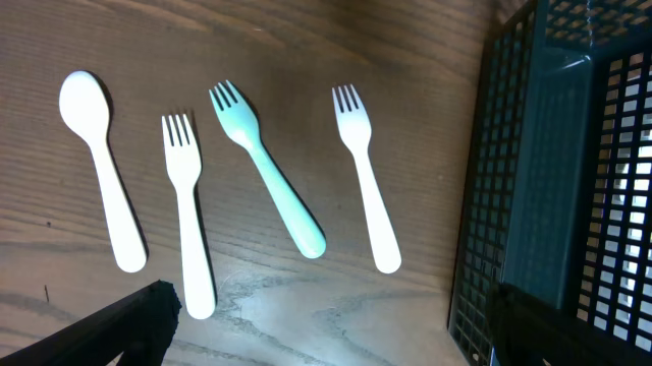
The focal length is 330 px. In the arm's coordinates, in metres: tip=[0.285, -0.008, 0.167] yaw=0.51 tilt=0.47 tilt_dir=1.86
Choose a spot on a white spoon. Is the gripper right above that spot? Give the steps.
White spoon: pixel (83, 101)
Going straight down, the gripper lands at: (303, 224)
Offset right in the picture ≈ -0.169 m
Offset up in the picture ≈ 0.095 m
Picture right, in the arm's axes = (cos(yaw), sin(yaw)) = (cos(0.51), sin(0.51)) = (0.873, 0.488)
Picture up, in the arm's axes = (-sin(yaw), cos(yaw)) = (-0.488, 0.873)
Move = offset right × picture right + offset up × picture up = -0.169 × (0.873, 0.488) + 0.095 × (-0.488, 0.873) = (-0.194, 0.000) m
Target = tip + move = (0.285, -0.008) + (-0.194, 0.000) = (0.091, -0.008) m
Length of the move = √((-0.194)² + 0.000²) = 0.194 m
Lined up (within 0.02 m)? 0.194 ≥ 0.02, so no
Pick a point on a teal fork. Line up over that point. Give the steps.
Teal fork: pixel (236, 116)
Going straight down, the gripper lands at: (303, 224)
Offset right in the picture ≈ -0.052 m
Offset up in the picture ≈ 0.085 m
Picture right, in the arm's axes = (cos(yaw), sin(yaw)) = (cos(0.51), sin(0.51)) = (0.873, 0.488)
Picture up, in the arm's axes = (-sin(yaw), cos(yaw)) = (-0.488, 0.873)
Move = offset right × picture right + offset up × picture up = -0.052 × (0.873, 0.488) + 0.085 × (-0.488, 0.873) = (-0.087, 0.049) m
Target = tip + move = (0.285, -0.008) + (-0.087, 0.049) = (0.198, 0.041) m
Length of the move = √((-0.087)² + 0.049²) = 0.100 m
Already lined up (within 0.02 m)? 0.100 ≥ 0.02, so no
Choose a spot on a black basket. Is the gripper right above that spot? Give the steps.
Black basket: pixel (555, 229)
Going straight down, the gripper lands at: (303, 224)
Offset right in the picture ≈ 0.221 m
Offset up in the picture ≈ -0.004 m
Picture right, in the arm's axes = (cos(yaw), sin(yaw)) = (cos(0.51), sin(0.51)) = (0.873, 0.488)
Picture up, in the arm's axes = (-sin(yaw), cos(yaw)) = (-0.488, 0.873)
Move = offset right × picture right + offset up × picture up = 0.221 × (0.873, 0.488) + (-0.004) × (-0.488, 0.873) = (0.195, 0.104) m
Target = tip + move = (0.285, -0.008) + (0.195, 0.104) = (0.480, 0.096) m
Length of the move = √(0.195² + 0.104²) = 0.221 m
Lined up (within 0.02 m)? 0.221 ≥ 0.02, so no
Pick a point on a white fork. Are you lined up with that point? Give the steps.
White fork: pixel (181, 151)
Going straight down, the gripper lands at: (303, 224)
Offset right in the picture ≈ -0.096 m
Offset up in the picture ≈ 0.058 m
Picture right, in the arm's axes = (cos(yaw), sin(yaw)) = (cos(0.51), sin(0.51)) = (0.873, 0.488)
Picture up, in the arm's axes = (-sin(yaw), cos(yaw)) = (-0.488, 0.873)
Move = offset right × picture right + offset up × picture up = -0.096 × (0.873, 0.488) + 0.058 × (-0.488, 0.873) = (-0.112, 0.004) m
Target = tip + move = (0.285, -0.008) + (-0.112, 0.004) = (0.173, -0.004) m
Length of the move = √((-0.112)² + 0.004²) = 0.112 m
Lined up (within 0.02 m)? 0.112 ≥ 0.02, so no
